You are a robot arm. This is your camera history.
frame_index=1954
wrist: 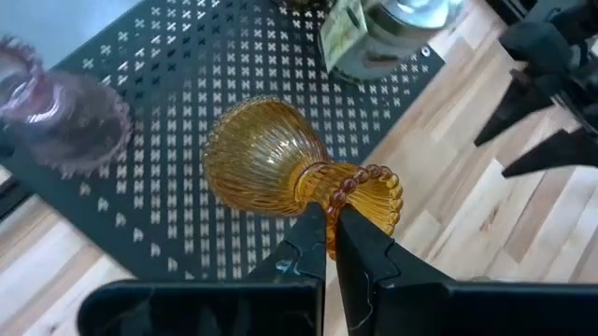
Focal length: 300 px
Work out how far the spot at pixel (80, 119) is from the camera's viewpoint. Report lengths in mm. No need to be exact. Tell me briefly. Estimated at 185 mm.
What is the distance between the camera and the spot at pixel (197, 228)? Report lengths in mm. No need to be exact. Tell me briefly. Depth: 231 mm.
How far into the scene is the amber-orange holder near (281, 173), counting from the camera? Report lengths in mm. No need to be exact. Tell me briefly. About 137 mm from the camera.
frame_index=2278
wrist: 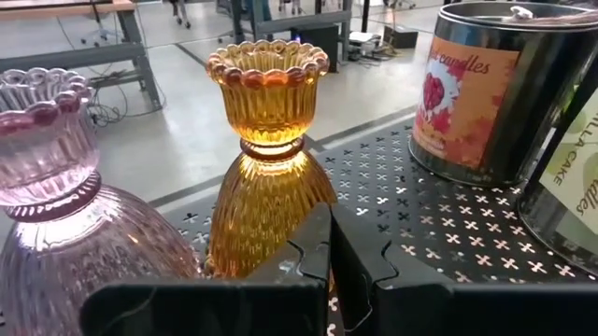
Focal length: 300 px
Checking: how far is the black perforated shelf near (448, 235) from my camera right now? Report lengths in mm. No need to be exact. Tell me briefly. Maybe 155 mm.
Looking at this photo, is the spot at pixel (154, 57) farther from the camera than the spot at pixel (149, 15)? Nope
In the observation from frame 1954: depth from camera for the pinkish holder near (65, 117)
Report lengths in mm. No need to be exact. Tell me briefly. Estimated at 175 mm.
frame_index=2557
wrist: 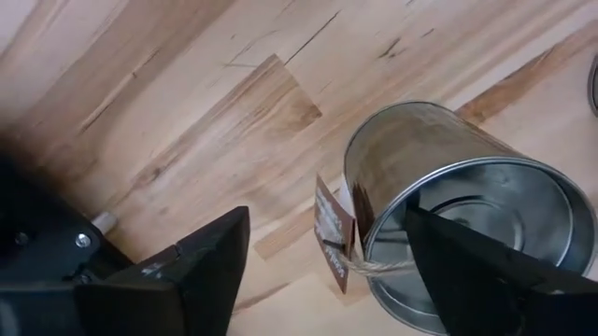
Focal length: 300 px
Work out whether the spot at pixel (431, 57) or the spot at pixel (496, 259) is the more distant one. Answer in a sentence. The more distant is the spot at pixel (431, 57).
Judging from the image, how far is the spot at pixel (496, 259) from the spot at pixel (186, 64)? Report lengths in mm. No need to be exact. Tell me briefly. roughly 167 mm
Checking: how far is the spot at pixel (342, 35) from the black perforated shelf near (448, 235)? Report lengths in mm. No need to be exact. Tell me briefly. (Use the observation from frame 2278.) Approximately 2977 mm.
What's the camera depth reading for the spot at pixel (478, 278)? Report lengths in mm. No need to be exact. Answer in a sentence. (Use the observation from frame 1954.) I'd say 443 mm.
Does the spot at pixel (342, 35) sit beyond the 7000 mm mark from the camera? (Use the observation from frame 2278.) Nope
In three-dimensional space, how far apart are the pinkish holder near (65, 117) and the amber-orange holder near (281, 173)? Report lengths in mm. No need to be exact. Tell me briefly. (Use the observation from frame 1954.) ~138 mm
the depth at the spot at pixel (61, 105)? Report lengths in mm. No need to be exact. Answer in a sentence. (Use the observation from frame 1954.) I'd estimate 169 mm.
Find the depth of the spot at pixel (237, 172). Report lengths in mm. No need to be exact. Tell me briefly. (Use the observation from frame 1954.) 141 mm, roughly.
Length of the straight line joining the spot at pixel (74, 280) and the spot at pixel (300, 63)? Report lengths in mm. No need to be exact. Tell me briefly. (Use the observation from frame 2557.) 211 mm
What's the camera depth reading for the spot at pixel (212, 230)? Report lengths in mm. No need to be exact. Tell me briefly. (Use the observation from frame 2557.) Looks like 81 mm.
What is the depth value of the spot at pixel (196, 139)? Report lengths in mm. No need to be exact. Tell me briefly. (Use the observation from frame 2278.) Depth: 1733 mm.
